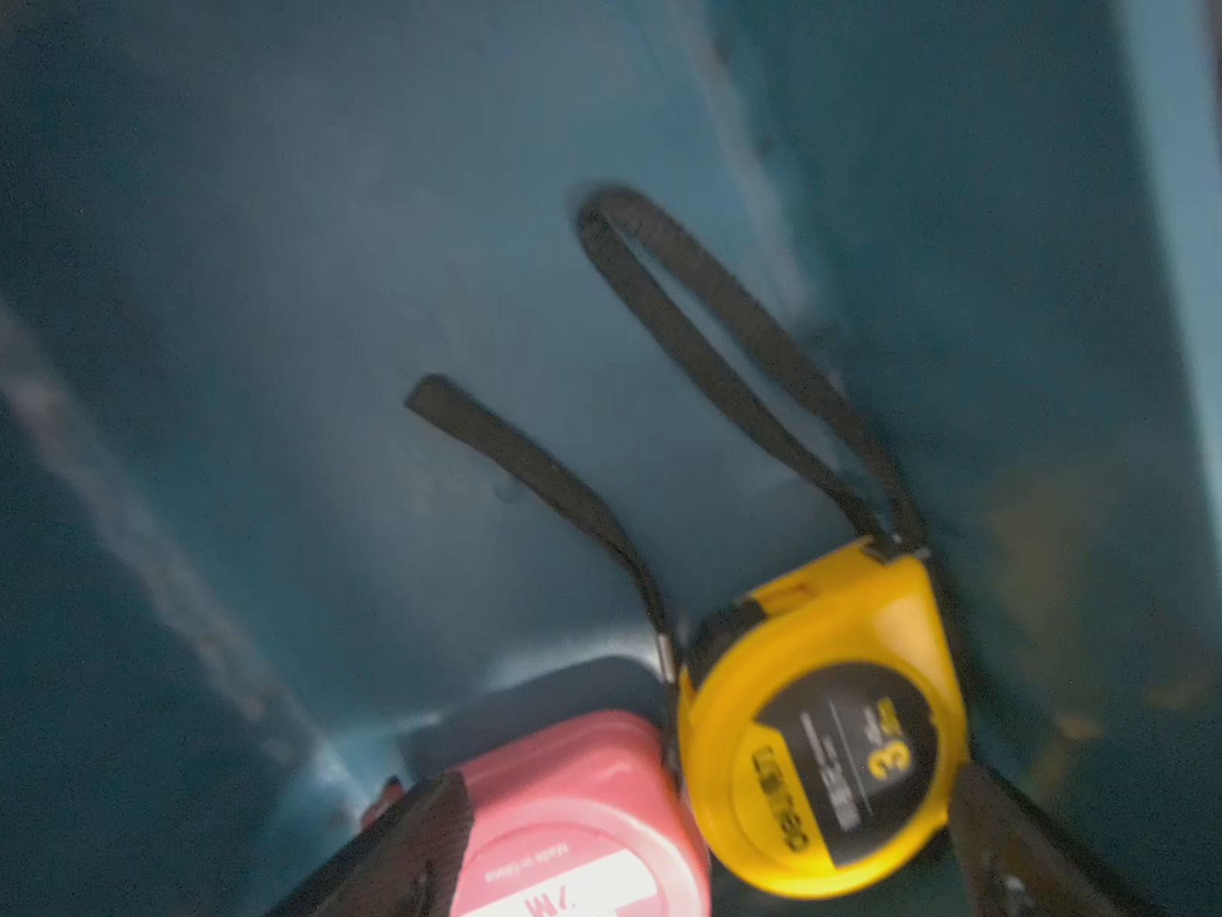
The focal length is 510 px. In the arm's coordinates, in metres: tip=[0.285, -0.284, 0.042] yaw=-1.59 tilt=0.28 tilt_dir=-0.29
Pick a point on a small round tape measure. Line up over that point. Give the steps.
Small round tape measure: at (820, 711)
Going straight down, the gripper lands at: (660, 695)
Error right in the picture ≈ 0.031 m
Error up in the picture ≈ 0.006 m, after correcting for the viewing angle (in raw pixels, the point is below the landing spot)
Picture right, in the arm's axes = (cos(yaw), sin(yaw)) = (cos(-1.59), sin(-1.59)) = (-0.019, -1.000)
Picture up, in the arm's axes = (-sin(yaw), cos(yaw)) = (1.000, -0.019)
Move = error right * picture right + error up * picture up = 0.031 * (-0.019, -1.000) + 0.006 * (1.000, -0.019) = (0.005, -0.031) m
Goal = tip + move = (0.285, -0.284) + (0.005, -0.031) = (0.290, -0.315) m
Distance to move = sqrt(0.005^2 + (-0.031)^2) = 0.031 m
Lined up before the move (within 0.02 m)? 0.031 >= 0.02, so no
